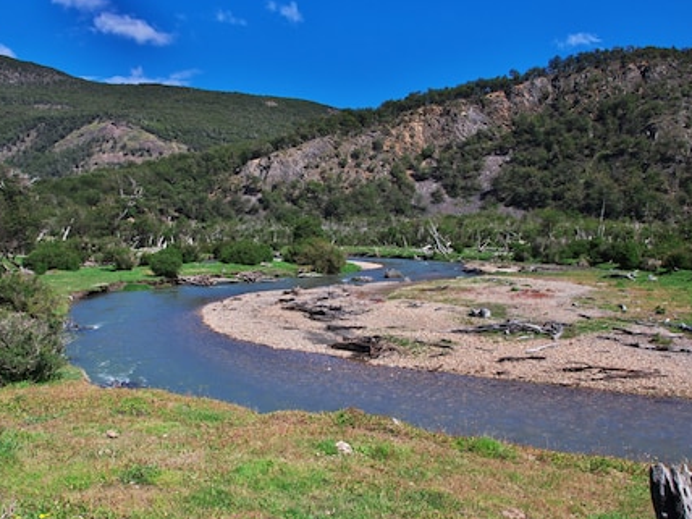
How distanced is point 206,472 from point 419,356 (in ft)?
63.8

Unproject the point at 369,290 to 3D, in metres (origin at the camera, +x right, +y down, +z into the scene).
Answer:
(2.17, 2.95, 57.15)

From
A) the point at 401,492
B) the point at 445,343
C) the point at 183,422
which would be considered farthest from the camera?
the point at 445,343

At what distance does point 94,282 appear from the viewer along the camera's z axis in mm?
60999

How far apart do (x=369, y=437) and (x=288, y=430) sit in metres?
2.18

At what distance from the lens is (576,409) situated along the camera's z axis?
877 inches

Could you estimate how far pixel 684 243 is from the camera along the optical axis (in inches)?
3086

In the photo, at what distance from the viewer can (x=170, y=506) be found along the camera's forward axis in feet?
32.8

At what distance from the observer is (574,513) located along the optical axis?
11.7 meters

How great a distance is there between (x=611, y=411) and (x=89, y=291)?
159ft

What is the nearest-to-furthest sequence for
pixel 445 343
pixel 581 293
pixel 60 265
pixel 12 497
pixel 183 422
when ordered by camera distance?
pixel 12 497 < pixel 183 422 < pixel 445 343 < pixel 581 293 < pixel 60 265

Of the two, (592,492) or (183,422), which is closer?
(592,492)

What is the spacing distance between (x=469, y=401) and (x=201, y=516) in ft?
50.6

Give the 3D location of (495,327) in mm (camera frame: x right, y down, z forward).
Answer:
(8550, 3931, 34984)

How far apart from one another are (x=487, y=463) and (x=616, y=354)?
17.0 meters

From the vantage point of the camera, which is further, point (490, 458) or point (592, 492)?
point (490, 458)

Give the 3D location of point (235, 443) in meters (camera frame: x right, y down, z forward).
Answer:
(-2.71, 4.51, 14.60)

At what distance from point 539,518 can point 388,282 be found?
5486cm

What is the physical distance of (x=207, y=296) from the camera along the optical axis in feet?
189

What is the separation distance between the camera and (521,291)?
51.4 meters

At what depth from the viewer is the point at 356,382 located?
2662cm

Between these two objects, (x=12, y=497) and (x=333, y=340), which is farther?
(x=333, y=340)

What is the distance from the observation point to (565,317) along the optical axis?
1502 inches
